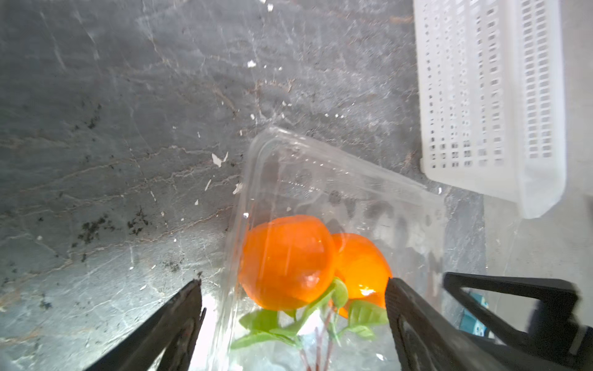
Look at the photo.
The along-axis distance from the fingertips to the container at (301, 178) works out to 4.0 inches.
In the wrist camera view, aligning the jaws with the container at (301, 178) takes a move of 0.2 inches to the right and 0.2 inches up.
To bring the jaws onto the white basket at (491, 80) vertically in the wrist view, the gripper should travel 3.0 inches up.
The TCP must translate sideways to align with the white basket, by 7.3 inches to the right.
